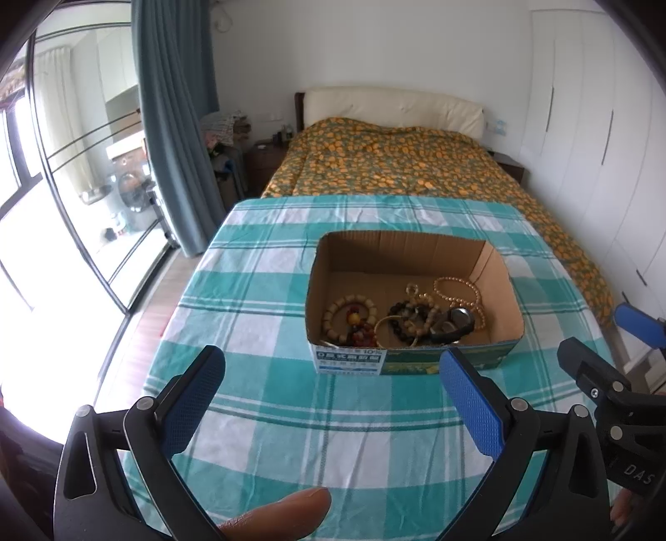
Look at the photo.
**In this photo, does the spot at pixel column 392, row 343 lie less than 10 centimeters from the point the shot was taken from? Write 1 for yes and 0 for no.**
0

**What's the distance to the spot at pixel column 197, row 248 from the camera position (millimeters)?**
1745 millimeters

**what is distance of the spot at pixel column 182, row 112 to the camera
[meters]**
1.250 meters

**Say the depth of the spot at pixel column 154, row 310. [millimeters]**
1387 millimeters

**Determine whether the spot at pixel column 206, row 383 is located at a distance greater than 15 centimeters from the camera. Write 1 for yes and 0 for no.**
0

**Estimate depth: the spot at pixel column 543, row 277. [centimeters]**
43.7 centimeters

